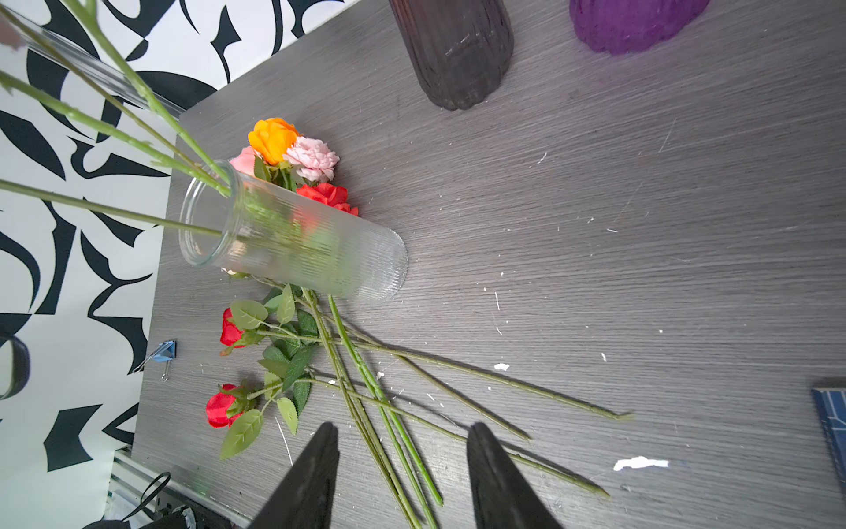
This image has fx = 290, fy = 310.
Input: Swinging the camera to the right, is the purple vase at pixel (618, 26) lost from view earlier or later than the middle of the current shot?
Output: Later.
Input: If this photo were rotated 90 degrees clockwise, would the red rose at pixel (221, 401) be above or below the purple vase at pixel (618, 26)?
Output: Above.
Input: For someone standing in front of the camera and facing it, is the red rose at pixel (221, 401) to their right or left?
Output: Right.
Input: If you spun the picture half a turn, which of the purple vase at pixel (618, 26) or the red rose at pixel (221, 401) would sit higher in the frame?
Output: The red rose.
